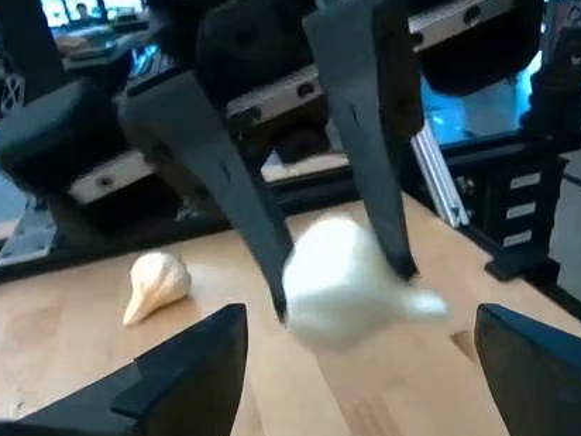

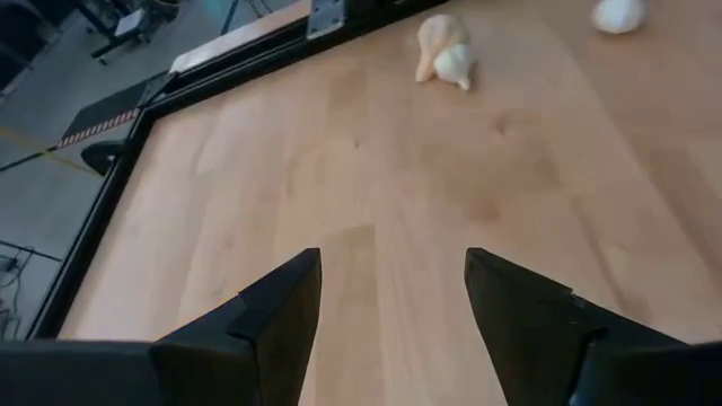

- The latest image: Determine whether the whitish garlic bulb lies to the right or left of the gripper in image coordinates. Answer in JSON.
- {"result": "right"}
